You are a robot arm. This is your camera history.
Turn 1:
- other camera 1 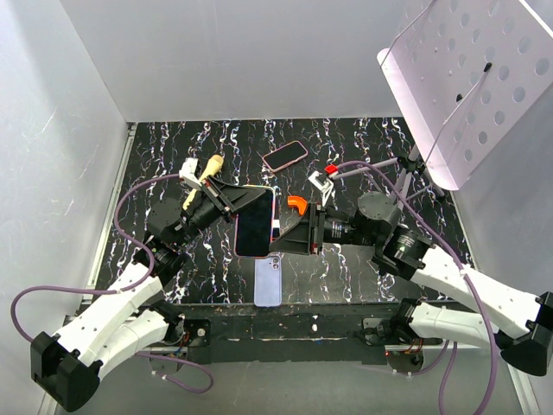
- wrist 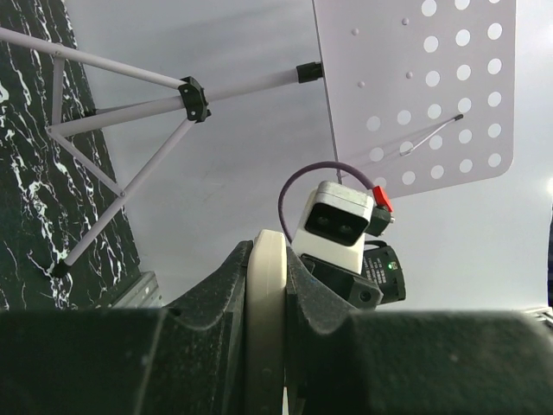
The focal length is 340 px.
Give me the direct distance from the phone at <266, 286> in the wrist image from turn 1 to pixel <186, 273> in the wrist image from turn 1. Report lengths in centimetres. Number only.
76.3
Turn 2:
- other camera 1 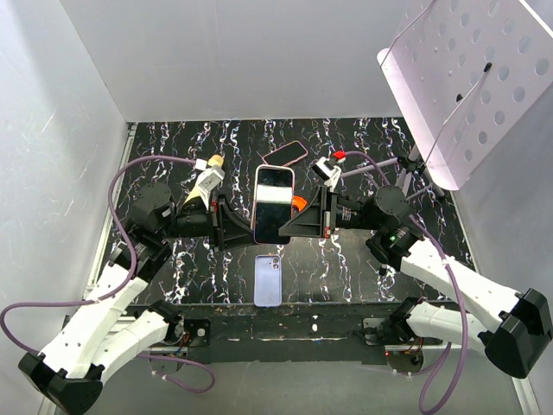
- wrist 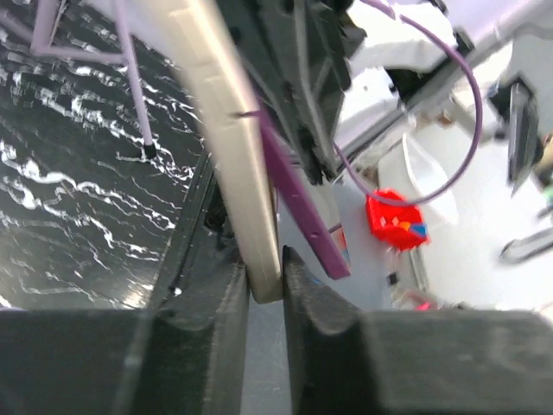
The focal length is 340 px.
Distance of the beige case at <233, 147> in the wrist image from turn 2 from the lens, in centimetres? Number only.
8.9
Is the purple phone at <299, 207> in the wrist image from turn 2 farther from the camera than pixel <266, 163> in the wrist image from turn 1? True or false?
False.
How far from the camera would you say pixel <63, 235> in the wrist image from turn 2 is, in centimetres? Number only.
41.5
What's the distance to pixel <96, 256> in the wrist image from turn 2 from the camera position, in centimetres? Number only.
42.8
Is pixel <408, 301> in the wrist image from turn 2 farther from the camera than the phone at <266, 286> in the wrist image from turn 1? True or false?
True.
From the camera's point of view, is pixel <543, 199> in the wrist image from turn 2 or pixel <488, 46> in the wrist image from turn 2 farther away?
pixel <543, 199> in the wrist image from turn 2
